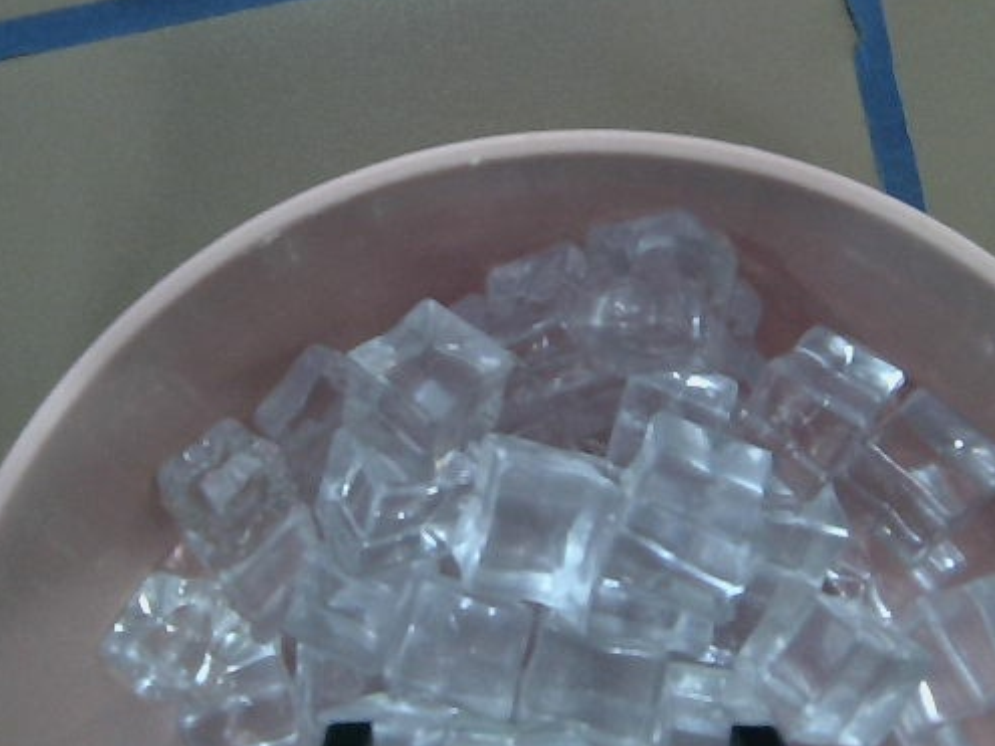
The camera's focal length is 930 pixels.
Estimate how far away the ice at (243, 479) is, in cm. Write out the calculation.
Real size ≈ 2.4 cm
Opposite edges: (182, 527), (279, 452)
Size in the image = √((279 - 182)² + (527 - 452)²) = 123 px
Distance from the camera = focal length × real size / size in the image = 930 × 2.4 / 123 = 18.1 cm
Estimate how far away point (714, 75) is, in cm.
23.3
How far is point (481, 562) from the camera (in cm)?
17.3
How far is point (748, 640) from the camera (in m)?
0.174
